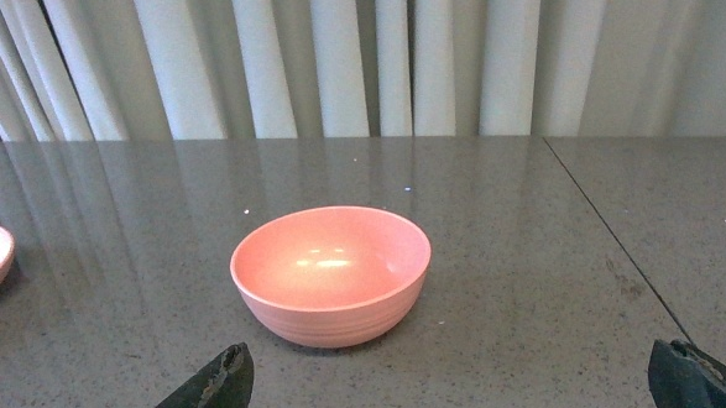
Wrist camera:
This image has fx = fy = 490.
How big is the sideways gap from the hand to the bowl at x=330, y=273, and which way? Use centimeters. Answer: 6.0 left
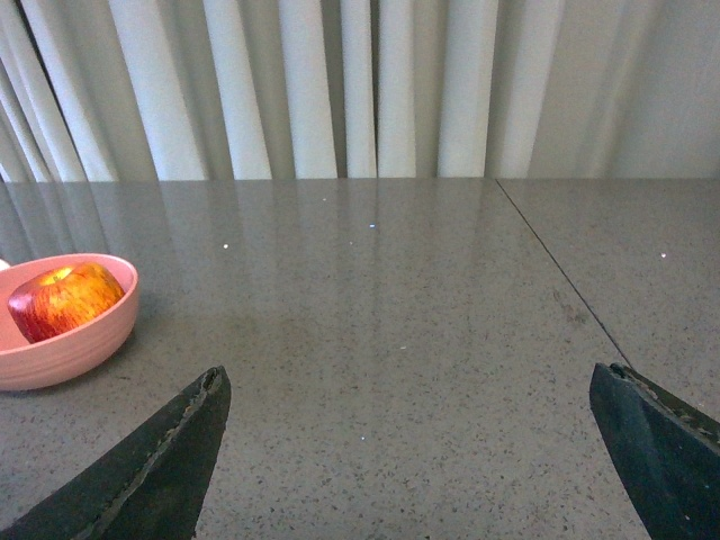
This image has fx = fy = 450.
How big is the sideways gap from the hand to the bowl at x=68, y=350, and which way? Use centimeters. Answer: 19.9 left
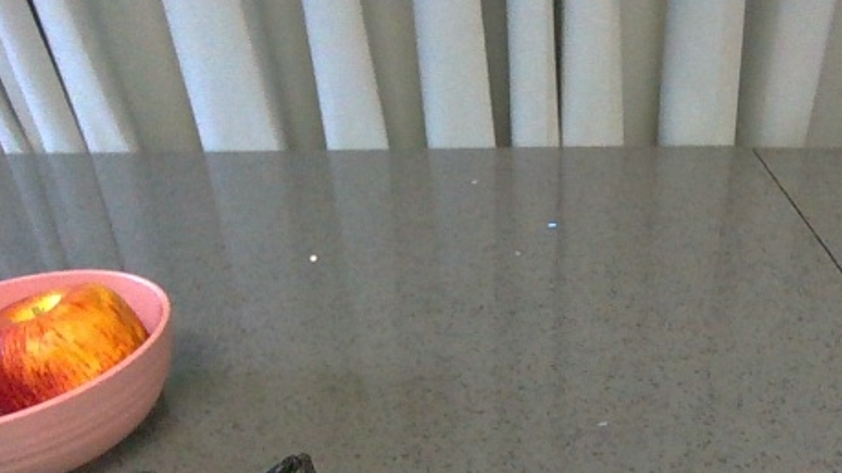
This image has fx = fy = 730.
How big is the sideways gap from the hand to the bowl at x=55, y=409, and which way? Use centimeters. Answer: 19.6 left
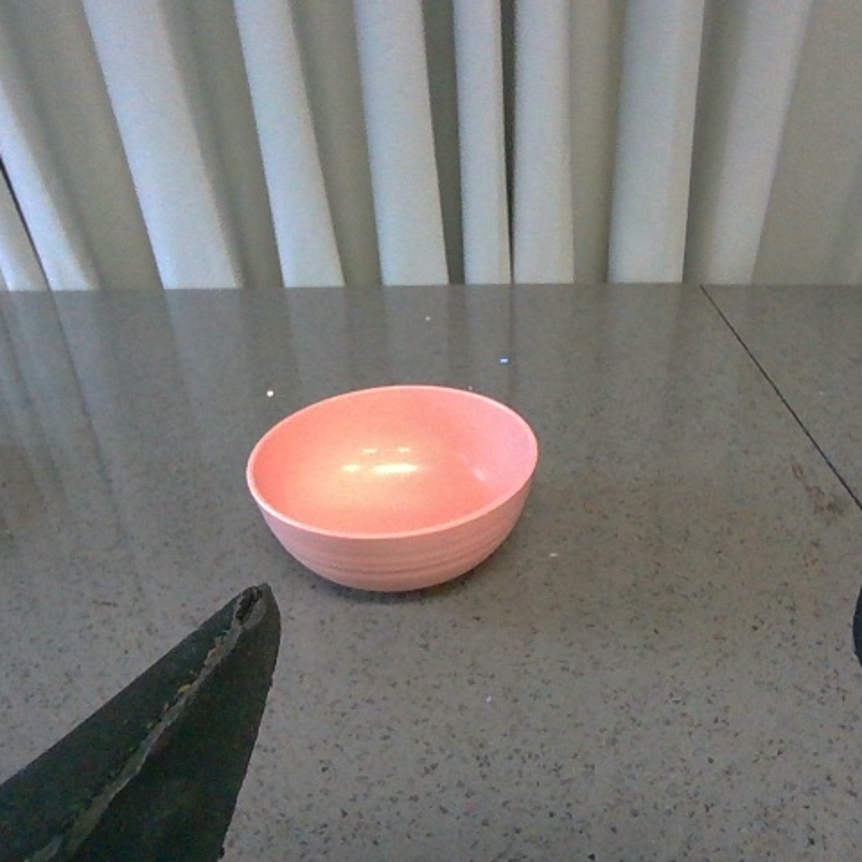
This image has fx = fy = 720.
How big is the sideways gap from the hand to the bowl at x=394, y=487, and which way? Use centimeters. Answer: 5.9 left
